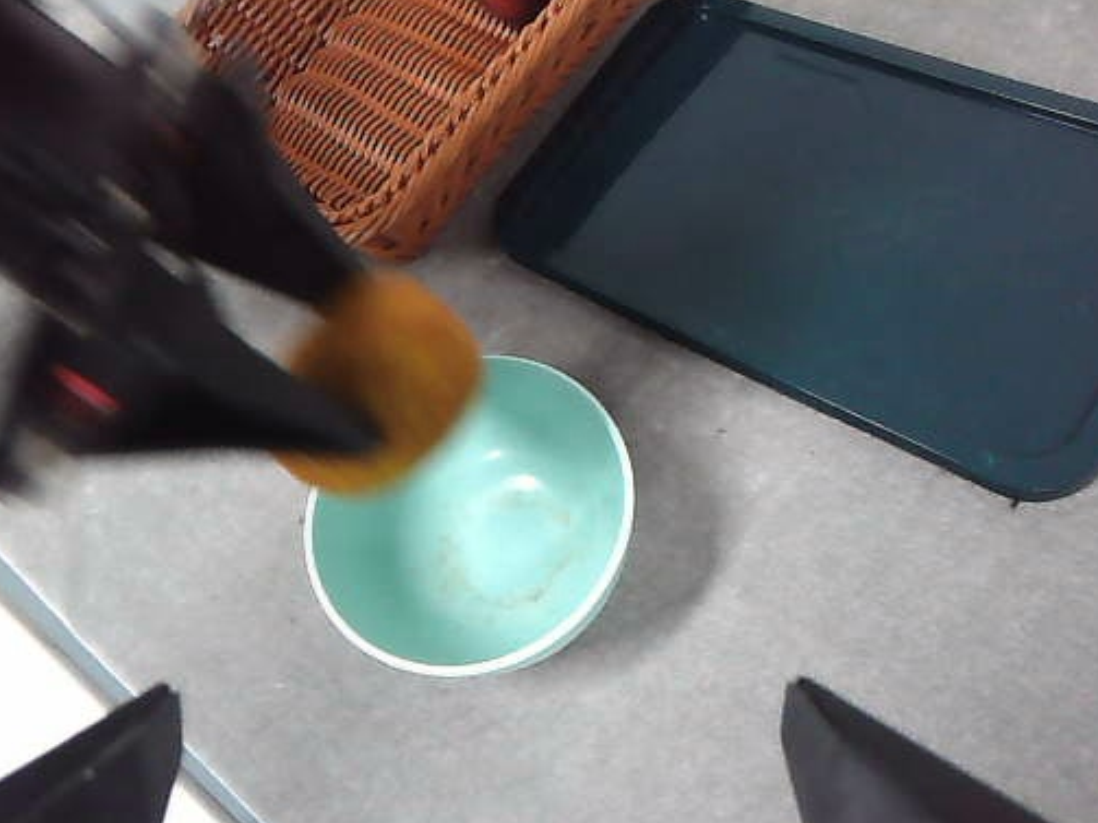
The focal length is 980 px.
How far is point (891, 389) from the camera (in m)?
0.365
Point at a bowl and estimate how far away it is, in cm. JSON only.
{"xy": [474, 522], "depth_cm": 39.7}
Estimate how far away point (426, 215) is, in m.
0.437
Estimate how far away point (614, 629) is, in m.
0.364
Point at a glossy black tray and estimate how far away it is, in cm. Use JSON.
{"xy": [858, 219], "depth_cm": 39.9}
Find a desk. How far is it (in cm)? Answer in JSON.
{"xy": [815, 636], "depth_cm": 34.2}
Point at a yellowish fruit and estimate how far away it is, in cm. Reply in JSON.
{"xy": [387, 378], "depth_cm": 26.0}
